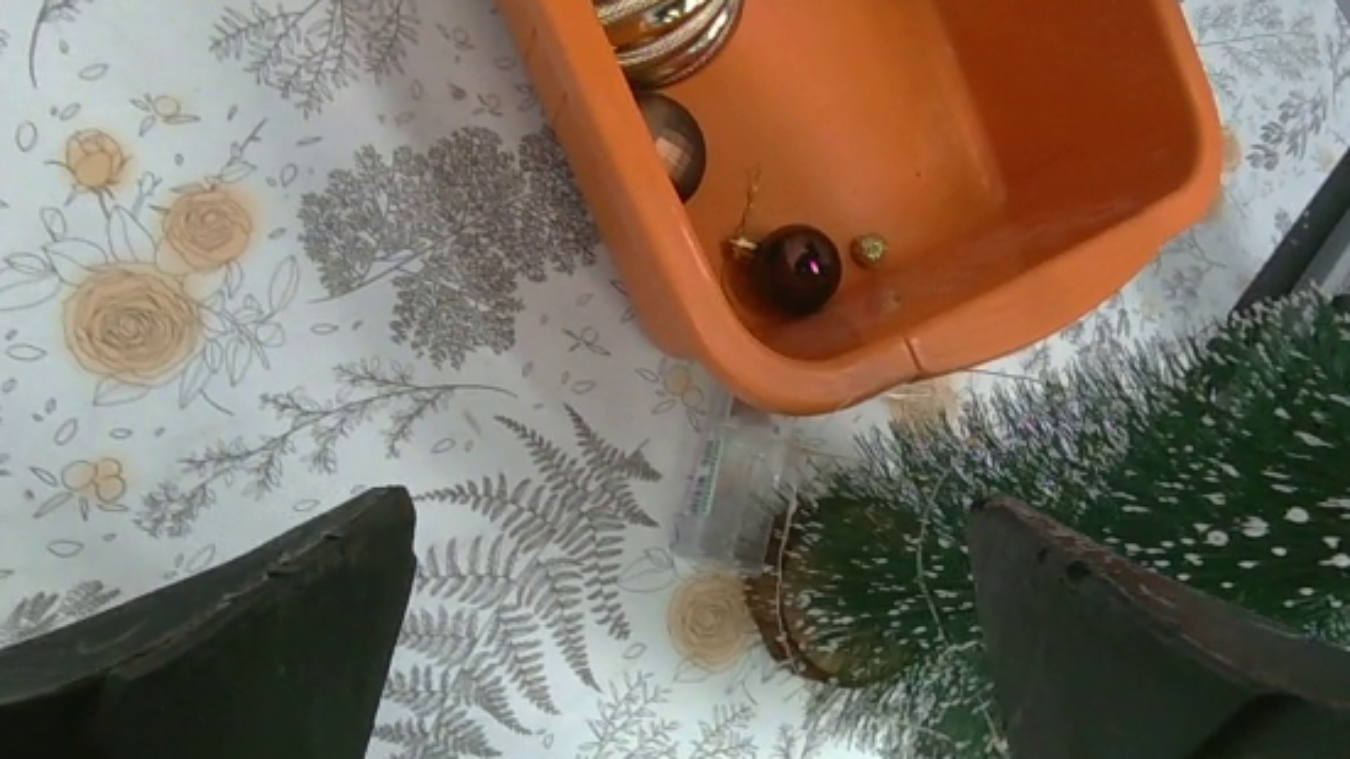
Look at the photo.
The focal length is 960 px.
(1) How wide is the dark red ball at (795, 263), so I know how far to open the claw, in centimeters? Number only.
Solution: 3.6
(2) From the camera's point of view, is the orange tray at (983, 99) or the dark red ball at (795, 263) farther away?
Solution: orange tray
